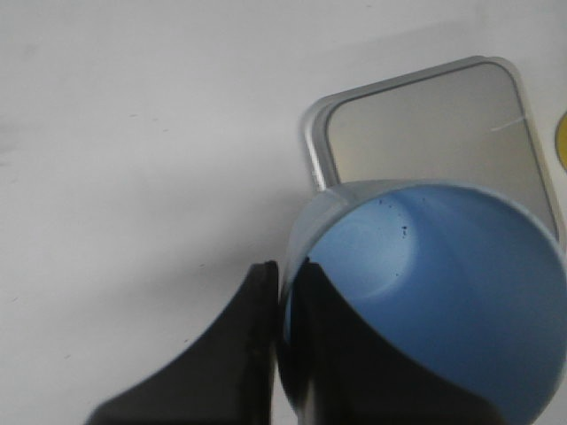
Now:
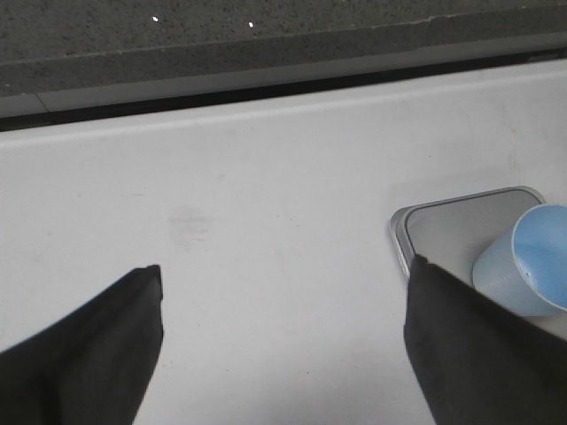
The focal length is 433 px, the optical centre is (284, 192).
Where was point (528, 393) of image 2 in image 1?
on the gripper
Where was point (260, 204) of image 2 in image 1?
[102, 97]
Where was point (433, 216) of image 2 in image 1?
[366, 113]
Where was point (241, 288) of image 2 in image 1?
[82, 233]
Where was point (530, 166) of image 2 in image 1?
[501, 21]
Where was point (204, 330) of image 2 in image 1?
[29, 301]
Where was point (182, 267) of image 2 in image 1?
out of view
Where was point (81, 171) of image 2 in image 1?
out of view
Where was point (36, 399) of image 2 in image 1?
on the gripper
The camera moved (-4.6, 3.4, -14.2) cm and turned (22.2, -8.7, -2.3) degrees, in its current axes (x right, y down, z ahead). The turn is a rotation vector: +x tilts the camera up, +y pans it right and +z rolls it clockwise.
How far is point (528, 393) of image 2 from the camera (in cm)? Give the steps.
Same point in image 1: it moves with the camera, so can't triangulate
Depth by eye ~ 6.7 cm
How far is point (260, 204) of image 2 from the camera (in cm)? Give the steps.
Same point in image 1: (102, 97)
Lens distortion: small
Corrected for the turn = (102, 97) rotated by (-22.2, 8.7, 2.3) degrees = (178, 262)
Shift in x = 178 - 260 = -82 px
Pixels from centre = 178 - 284 = -106 px
Depth = (focal length * move right - pixels from centre * move ahead) / shift = (433 * (-4.6) - (-106) * (-14.2)) / (-82) = (-1991.8 - 1505.2) / (-82) = -3497 / (-82) = 42.6 cm
